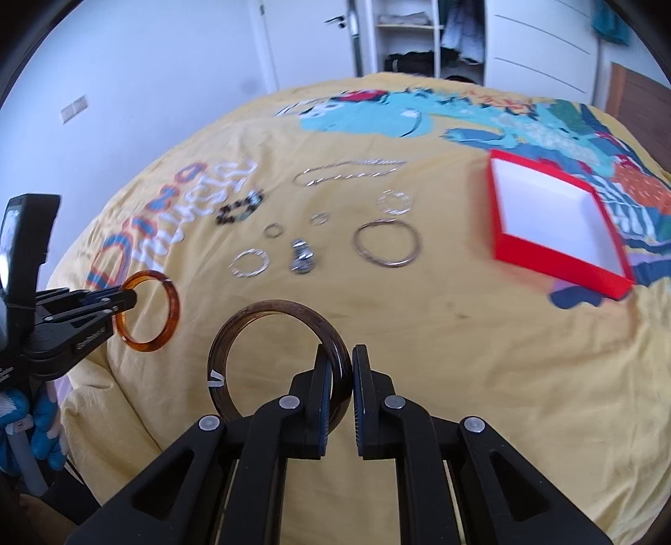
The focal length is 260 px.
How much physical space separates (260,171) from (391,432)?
0.445 metres

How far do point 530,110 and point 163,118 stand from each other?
1.982 metres

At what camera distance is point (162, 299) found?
24.8 centimetres

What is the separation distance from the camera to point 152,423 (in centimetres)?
16.6

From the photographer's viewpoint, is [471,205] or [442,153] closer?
[471,205]

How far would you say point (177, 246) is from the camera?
11.76 inches

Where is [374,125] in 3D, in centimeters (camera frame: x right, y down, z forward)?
(7.1, -35.0, 48.2)

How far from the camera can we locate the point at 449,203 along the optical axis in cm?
29.9

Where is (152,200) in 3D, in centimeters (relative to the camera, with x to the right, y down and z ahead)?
(-40.4, -18.4, 42.2)

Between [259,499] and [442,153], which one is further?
[442,153]

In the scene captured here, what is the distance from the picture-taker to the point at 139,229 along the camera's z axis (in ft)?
1.111

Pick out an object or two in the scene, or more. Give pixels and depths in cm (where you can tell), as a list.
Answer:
- dark brown bangle (235, 331)
- open red box (562, 268): 19.8 cm

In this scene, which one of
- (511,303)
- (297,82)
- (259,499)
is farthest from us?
(297,82)

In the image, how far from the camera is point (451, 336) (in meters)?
0.197

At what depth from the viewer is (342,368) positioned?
103 millimetres

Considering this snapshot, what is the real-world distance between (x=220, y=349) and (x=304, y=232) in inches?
7.91

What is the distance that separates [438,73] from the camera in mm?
1089

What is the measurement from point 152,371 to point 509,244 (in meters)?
0.375
